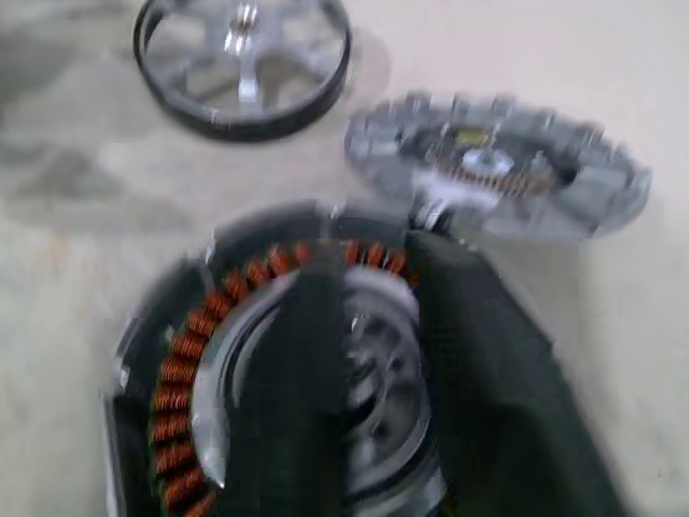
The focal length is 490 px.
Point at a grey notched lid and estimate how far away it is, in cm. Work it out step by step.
Position in the image: (520, 172)
Edge pixels: (346, 141), (649, 189)
Span in the image = sqrt((649 - 346)^2 + (189 - 141)^2) = 307 px
True span ≈ 7.9 cm
Distance = focal length * true span / span in the image = 490 * 7.9 / 307 = 12.6 cm
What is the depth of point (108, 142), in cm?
16.2
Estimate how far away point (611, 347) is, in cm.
12.1
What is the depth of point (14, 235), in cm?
14.1
